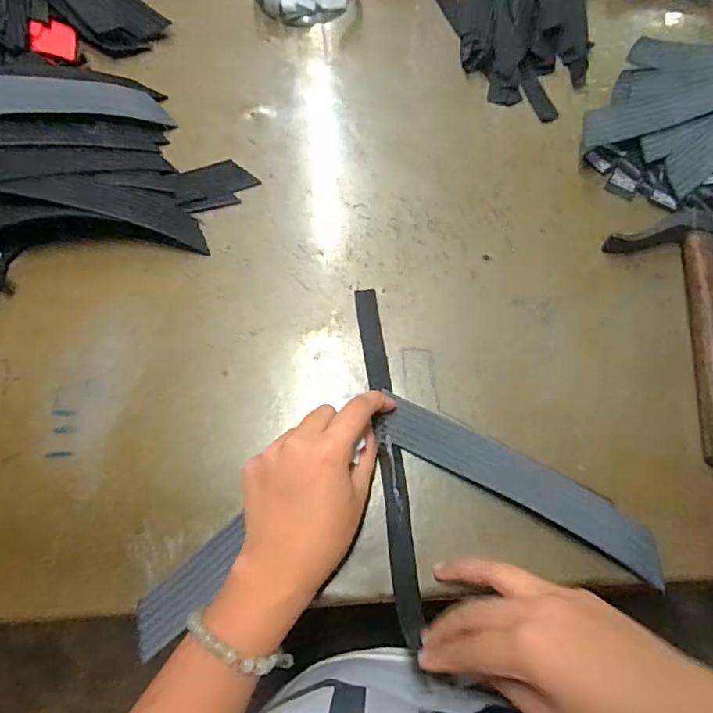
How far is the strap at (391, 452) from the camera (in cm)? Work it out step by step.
Opposite edges: (367, 289), (414, 656)
Actual span ≈ 25.7 cm
Apparent span = √((414 − 367)² + (656 − 289)²) = 370 px
Focal length ≈ 540 px
Depth = focal length × actual span / apparent span = 540 × 25.7 / 370 = 37.5 cm
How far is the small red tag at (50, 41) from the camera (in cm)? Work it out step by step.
Opposite edges: (29, 42), (78, 42)
Actual span ≈ 4.4 cm
Apparent span = 78 − 29 = 49 px
Depth = focal length × actual span / apparent span = 540 × 4.4 / 49 = 48.5 cm
